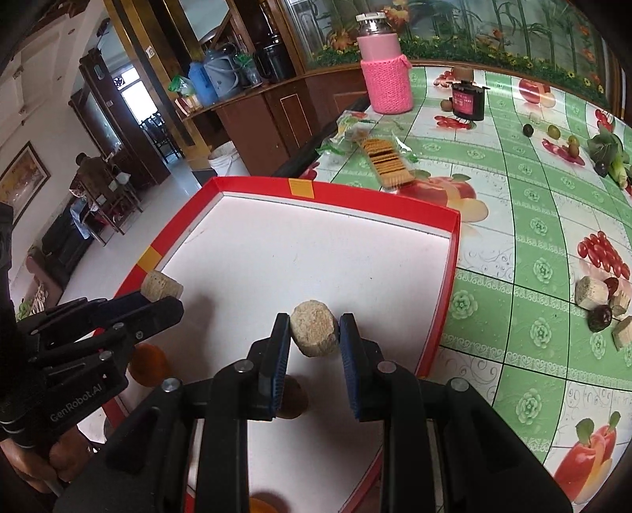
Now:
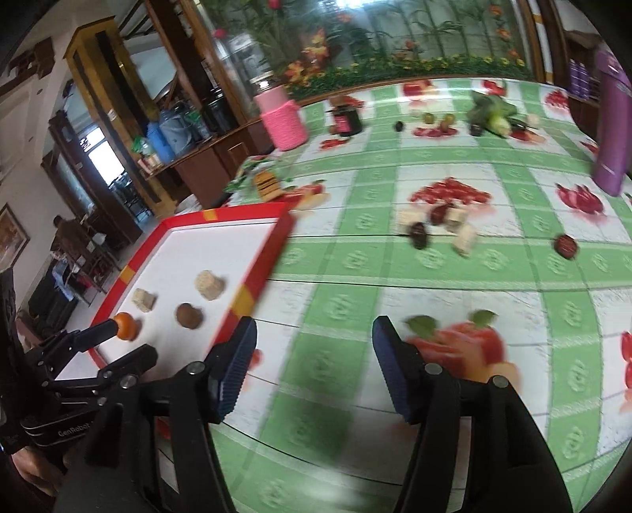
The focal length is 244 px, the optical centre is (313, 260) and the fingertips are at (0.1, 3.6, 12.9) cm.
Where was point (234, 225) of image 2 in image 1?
[346, 215]
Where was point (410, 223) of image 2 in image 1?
[599, 301]
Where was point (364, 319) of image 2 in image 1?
[551, 426]
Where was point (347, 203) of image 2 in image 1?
[514, 231]
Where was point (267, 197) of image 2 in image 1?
[390, 179]
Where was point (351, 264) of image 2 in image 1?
[538, 340]
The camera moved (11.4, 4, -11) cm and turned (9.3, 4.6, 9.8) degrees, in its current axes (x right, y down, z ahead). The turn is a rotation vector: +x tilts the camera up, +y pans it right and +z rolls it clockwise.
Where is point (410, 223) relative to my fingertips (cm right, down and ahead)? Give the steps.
Match in image 1: (599, 301)
Lens distortion: too large to triangulate
Depth: about 19.5 cm
Right of the camera: about 8.3 cm
Down from the camera: about -3.1 cm
From the fingertips = (right, down, depth) - fingertips = (8.3, -3.1, 19.5) - (0.1, 3.6, 12.9) = (8.2, -6.7, 6.6) cm
Would closing now pinch that exact spot? no
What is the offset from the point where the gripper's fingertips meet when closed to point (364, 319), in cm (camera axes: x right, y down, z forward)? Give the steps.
Match in image 1: (551, 426)
Lens distortion: too large to triangulate
Depth: about 17.2 cm
Right of the camera: about 3.8 cm
Down from the camera: about 4.3 cm
From the fingertips = (right, down, depth) - fingertips = (3.8, 4.3, 17.2) - (0.1, 3.6, 12.9) = (3.7, 0.7, 4.3) cm
Would closing now pinch that exact spot? no
